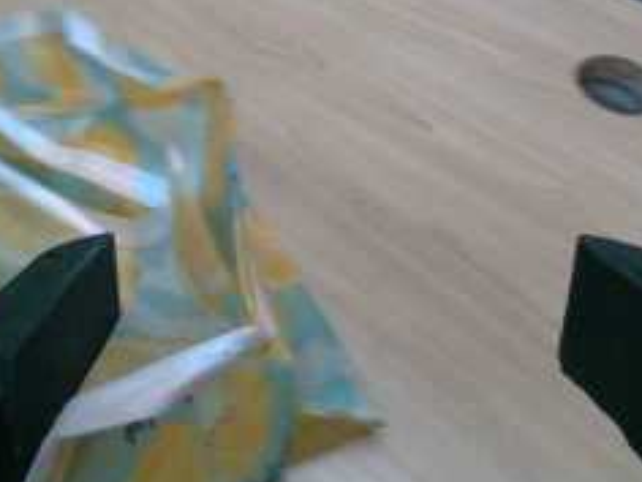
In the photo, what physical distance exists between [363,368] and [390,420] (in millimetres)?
22

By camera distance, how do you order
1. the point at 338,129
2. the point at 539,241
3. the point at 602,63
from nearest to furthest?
the point at 539,241 < the point at 338,129 < the point at 602,63

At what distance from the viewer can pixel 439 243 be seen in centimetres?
27.4

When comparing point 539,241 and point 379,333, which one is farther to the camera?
point 539,241

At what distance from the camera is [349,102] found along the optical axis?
1.047ft

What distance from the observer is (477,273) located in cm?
26.6

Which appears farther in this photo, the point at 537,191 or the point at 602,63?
the point at 602,63

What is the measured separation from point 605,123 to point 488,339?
0.151m

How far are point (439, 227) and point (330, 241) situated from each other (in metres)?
0.052

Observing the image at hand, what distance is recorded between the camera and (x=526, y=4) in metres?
0.376

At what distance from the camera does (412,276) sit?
263mm

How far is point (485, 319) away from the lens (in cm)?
25.5

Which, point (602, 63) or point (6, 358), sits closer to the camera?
point (6, 358)

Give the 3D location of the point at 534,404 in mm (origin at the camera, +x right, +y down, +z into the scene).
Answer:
(83, 64, 236)

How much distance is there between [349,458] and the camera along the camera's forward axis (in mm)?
220

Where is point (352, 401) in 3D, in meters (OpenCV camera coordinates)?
(0.012, 0.062, 0.230)

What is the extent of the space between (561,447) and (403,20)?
9.97 inches

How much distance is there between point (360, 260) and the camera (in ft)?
0.874

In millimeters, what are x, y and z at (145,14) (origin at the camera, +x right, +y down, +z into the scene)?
(-107, -137, 350)

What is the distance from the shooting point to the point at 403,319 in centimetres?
25.2

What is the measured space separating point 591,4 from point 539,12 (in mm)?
37

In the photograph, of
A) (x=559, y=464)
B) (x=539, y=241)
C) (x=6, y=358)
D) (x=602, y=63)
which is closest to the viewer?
(x=6, y=358)

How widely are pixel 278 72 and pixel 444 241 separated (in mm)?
136
